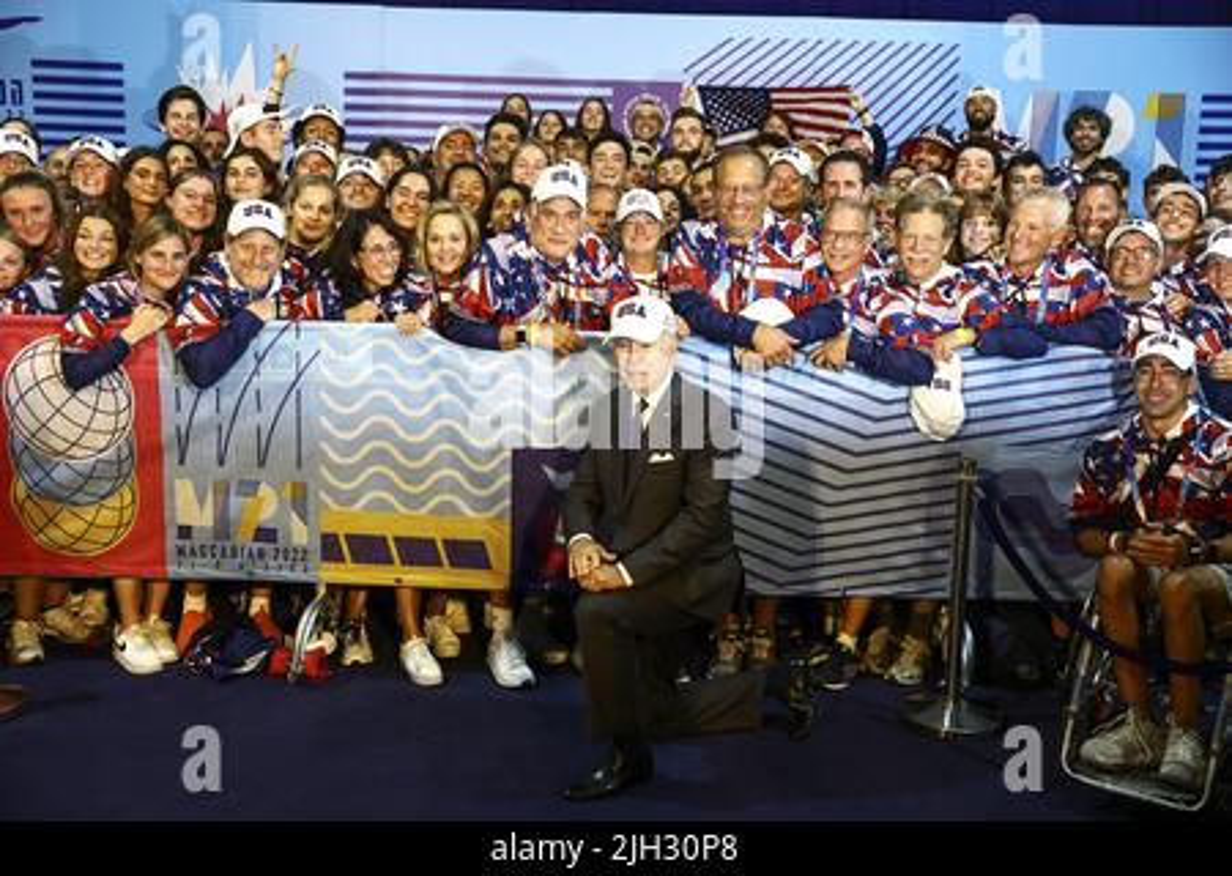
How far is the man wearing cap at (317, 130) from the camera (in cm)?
868.8
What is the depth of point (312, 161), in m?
7.412
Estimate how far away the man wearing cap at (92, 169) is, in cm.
709.4
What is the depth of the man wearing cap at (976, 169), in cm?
770.3
